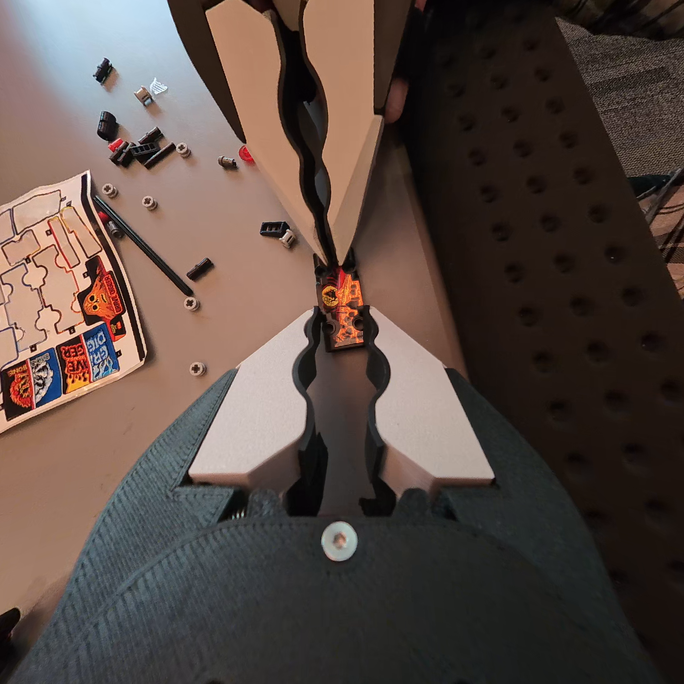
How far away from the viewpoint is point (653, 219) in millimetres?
211

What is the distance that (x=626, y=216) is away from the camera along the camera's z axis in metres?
0.137

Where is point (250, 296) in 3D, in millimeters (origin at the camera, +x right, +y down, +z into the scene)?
(-53, -26, 166)

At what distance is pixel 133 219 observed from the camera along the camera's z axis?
18.2 cm

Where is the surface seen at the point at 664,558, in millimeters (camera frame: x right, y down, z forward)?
(124, 83, 111)

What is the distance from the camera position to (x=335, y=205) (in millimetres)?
128

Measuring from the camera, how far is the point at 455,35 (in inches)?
6.39

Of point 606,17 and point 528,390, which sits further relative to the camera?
point 606,17

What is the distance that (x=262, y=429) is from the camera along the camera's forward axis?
0.074 m

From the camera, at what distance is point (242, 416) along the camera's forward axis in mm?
77

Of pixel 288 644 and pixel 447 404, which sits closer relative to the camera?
pixel 288 644

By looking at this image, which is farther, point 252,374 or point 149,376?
point 149,376

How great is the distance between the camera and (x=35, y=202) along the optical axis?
18.6 cm

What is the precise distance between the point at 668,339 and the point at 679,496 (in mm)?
64

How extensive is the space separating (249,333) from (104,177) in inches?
5.89

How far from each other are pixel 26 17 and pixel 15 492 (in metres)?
0.345

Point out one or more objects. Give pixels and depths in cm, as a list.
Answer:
- long black axle (144, 248): 17.3 cm
- dark perforated board (555, 259): 13.6 cm
- sticker sheet (63, 296): 17.5 cm

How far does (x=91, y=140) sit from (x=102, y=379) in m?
0.165
